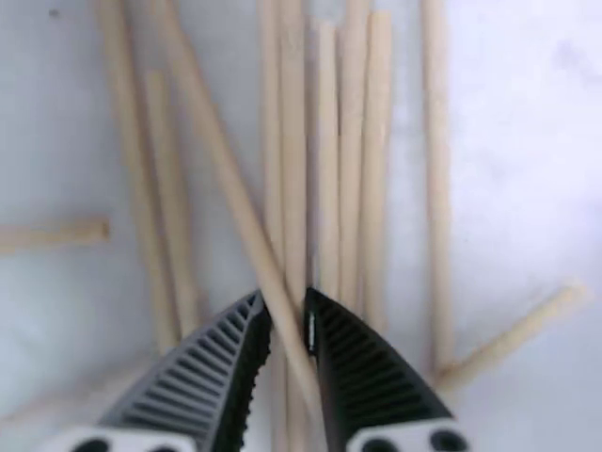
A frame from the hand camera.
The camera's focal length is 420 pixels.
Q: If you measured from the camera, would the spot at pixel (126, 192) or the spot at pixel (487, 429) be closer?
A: the spot at pixel (126, 192)
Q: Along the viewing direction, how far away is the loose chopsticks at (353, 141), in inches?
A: 4.5 in
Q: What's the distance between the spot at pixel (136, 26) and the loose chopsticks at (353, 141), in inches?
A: 2.4 in
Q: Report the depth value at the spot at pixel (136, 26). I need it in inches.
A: 4.2 in
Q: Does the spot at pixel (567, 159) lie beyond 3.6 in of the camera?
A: yep
